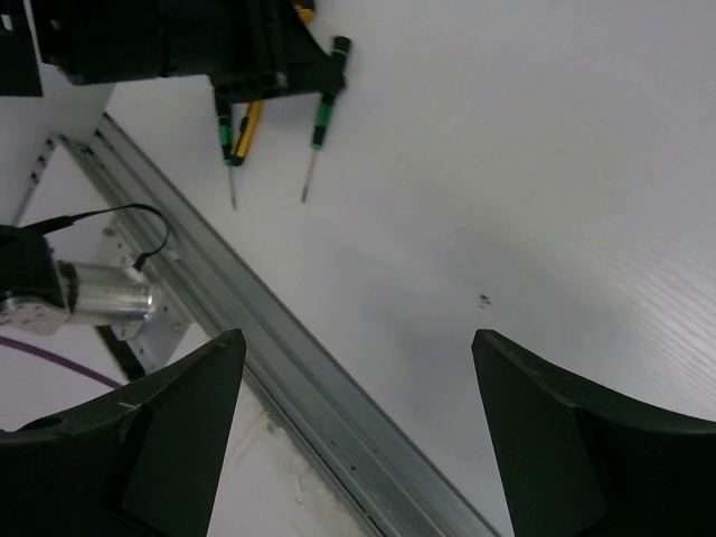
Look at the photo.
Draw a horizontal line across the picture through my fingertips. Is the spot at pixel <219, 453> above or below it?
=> below
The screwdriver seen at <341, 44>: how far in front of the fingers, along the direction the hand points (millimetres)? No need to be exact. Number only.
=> 321
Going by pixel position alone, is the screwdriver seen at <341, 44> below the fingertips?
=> no
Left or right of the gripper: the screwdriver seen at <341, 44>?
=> left
